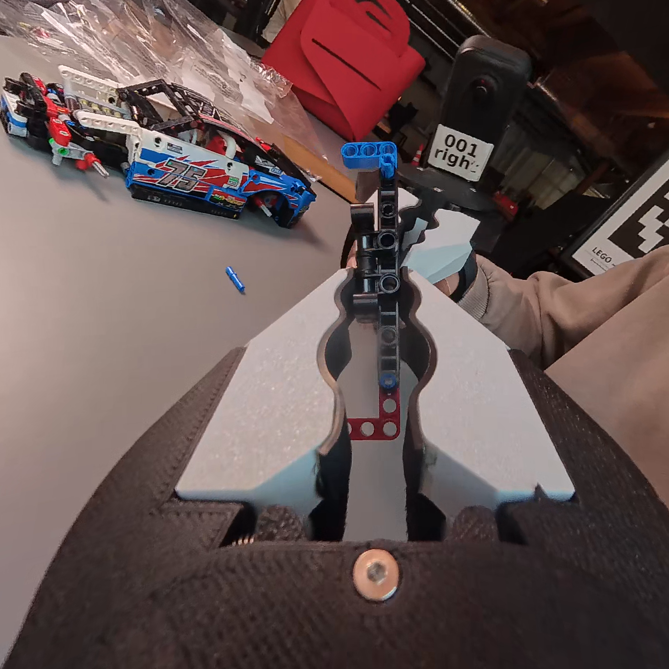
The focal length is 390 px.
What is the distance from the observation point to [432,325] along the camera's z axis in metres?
0.101

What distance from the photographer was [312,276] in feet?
1.287

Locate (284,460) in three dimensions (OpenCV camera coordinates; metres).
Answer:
(-0.008, 0.022, 0.072)

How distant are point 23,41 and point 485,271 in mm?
514

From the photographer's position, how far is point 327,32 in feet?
2.716

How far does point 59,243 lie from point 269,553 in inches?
10.05

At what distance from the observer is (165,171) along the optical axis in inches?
12.89

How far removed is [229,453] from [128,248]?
9.64 inches

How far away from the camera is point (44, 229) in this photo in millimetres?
246

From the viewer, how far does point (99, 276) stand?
0.243 meters

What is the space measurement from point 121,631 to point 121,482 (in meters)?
0.026

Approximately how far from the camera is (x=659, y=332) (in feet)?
0.916

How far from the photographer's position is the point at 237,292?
304 mm

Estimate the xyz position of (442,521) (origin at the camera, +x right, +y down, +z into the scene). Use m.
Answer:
(0.060, 0.099, 0.207)

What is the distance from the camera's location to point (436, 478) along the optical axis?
2.76 inches

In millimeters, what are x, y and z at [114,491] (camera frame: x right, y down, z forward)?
(-35, 25, 70)
